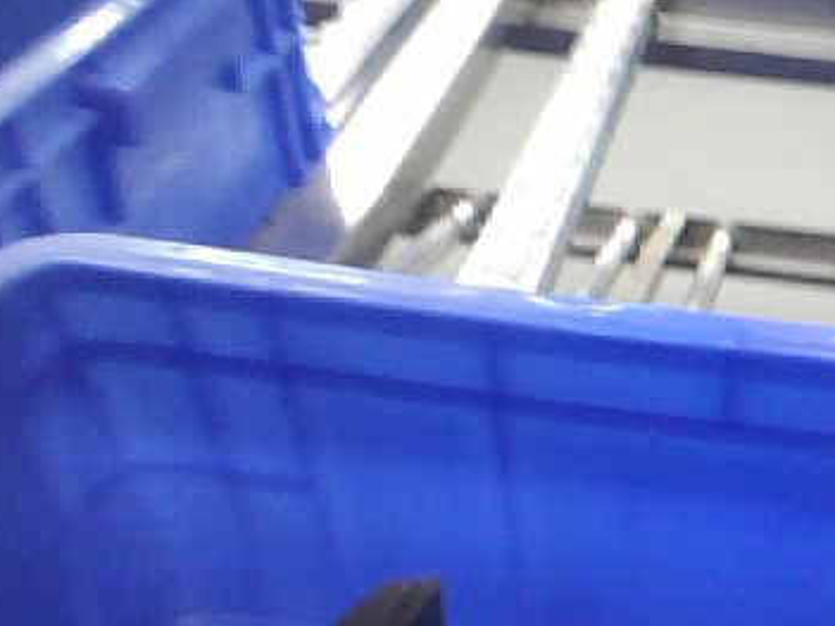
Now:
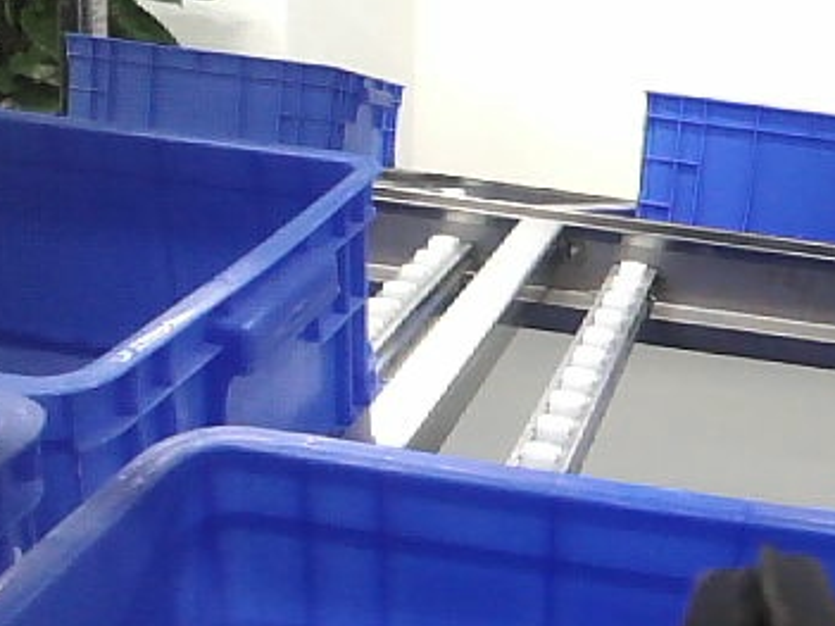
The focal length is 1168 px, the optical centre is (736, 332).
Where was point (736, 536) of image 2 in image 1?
[725, 367]
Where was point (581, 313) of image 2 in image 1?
[573, 36]
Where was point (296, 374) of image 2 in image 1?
[220, 133]
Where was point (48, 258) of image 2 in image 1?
out of view
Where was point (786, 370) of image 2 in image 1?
[814, 93]
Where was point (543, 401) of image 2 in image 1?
[528, 150]
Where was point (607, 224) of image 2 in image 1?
out of view
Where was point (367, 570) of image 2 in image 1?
[275, 406]
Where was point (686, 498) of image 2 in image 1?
[662, 318]
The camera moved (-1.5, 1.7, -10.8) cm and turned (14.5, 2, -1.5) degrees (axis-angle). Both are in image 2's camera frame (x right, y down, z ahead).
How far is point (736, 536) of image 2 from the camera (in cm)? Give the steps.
In image 1: (725, 367)
Lens distortion: small
Corrected for the turn = (725, 367) rotated by (-14.5, -2, 1.5) degrees = (678, 671)
Parallax in y = 671 - 536 = 135 px
Pixels from centre = 671 - 332 = 339 px
Depth = (focal length * move down - pixels from centre * move ahead) / parallax = (1168 * 1.7 - 339 * (-10.8)) / 135 = (1985.6 - (-3661.2)) / 135 = 5646.8 / 135 = 41.8 cm
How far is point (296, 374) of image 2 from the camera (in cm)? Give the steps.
In image 1: (220, 133)
Lens distortion: small
Corrected for the turn = (220, 133) rotated by (-14.5, -2, 1.5) degrees = (179, 416)
Parallax in x = 179 - 296 = -117 px
Pixels from centre = 179 - 736 = -557 px
Depth = (focal length * move right - pixels from centre * move ahead) / parallax = (1168 * (-1.5) - (-557) * (-10.8)) / (-117) = (-1752 - 6015.6) / (-117) = -7767.6 / (-117) = 66.4 cm
